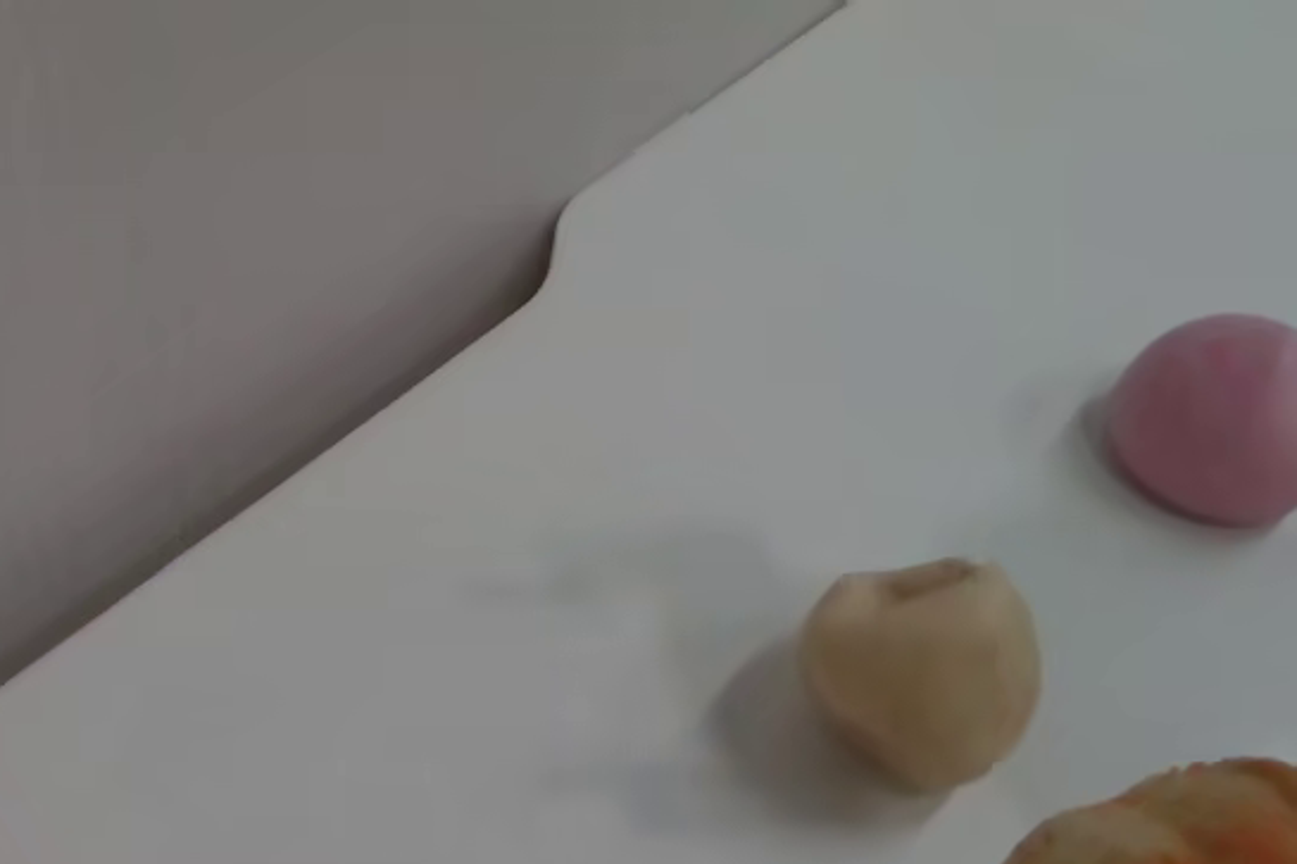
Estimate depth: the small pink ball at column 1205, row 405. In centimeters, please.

41.6 centimeters

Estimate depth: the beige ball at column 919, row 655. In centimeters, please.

33.8 centimeters

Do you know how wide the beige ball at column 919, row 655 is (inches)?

2.1 inches

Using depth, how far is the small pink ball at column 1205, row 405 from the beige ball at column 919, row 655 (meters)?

0.145 meters

